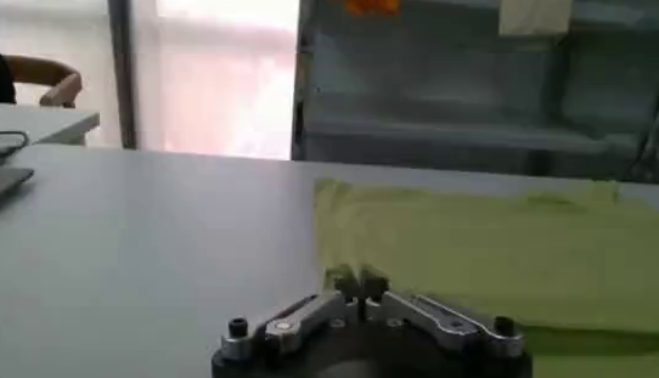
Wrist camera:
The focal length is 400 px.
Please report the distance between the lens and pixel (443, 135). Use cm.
111.0 cm

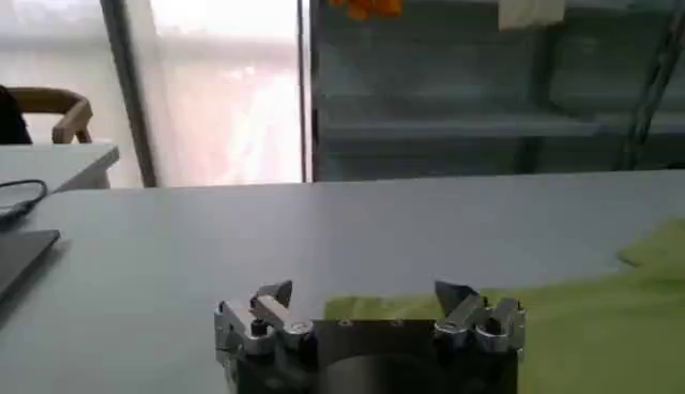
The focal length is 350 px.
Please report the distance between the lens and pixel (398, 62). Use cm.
131.1 cm

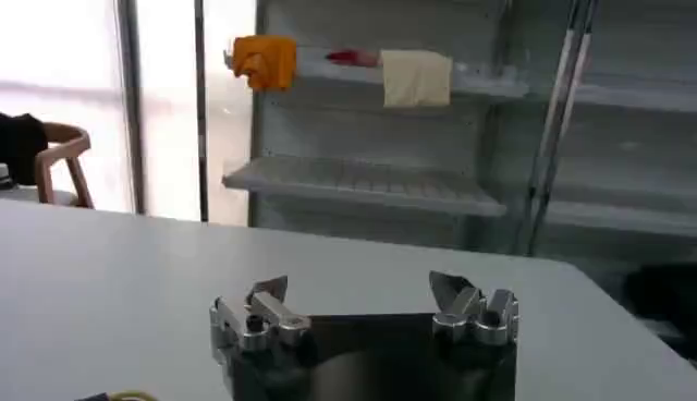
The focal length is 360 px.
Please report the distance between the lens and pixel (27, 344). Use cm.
31.6 cm

